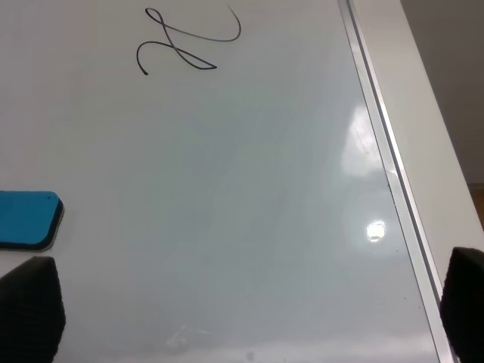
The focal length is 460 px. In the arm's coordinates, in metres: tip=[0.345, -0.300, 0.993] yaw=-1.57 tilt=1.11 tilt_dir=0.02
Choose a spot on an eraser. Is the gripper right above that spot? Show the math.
Eraser: at (28, 219)
Spot straight below the gripper: below the image
Gap right in the image ≈ -0.193 m
Gap up in the image ≈ 0.194 m
Image right, in the arm's axes = (cos(yaw), sin(yaw)) = (cos(-1.57), sin(-1.57)) = (0.001, -1.000)
Image up, in the arm's axes = (-sin(yaw), cos(yaw)) = (1.000, 0.001)
Move = gap right × image right + gap up × image up = -0.193 × (0.001, -1.000) + 0.194 × (1.000, 0.001) = (0.194, 0.193) m
Goal = tip + move = (0.345, -0.300) + (0.194, 0.193) = (0.539, -0.107) m
Length of the move = √(0.194² + 0.193²) = 0.274 m
Lined up (within 0.02 m)? 0.274 ≥ 0.02, so no
